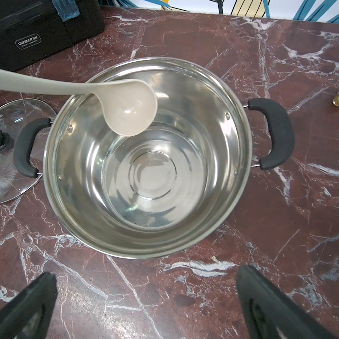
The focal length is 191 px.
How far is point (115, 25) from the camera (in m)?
0.525
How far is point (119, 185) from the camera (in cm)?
34.8
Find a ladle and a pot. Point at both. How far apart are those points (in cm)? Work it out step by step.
Ladle: at (131, 111), depth ≈ 29.7 cm
Pot: at (72, 182), depth ≈ 27.9 cm
Gap across the image ≈ 13.2 cm
Depth gap = 29.7 - 27.9 = 1.8 cm
Straight-line distance = √(gap across the image² + depth gap²) = √(13.2² + 1.8²) = 13.3 cm
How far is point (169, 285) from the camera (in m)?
0.279
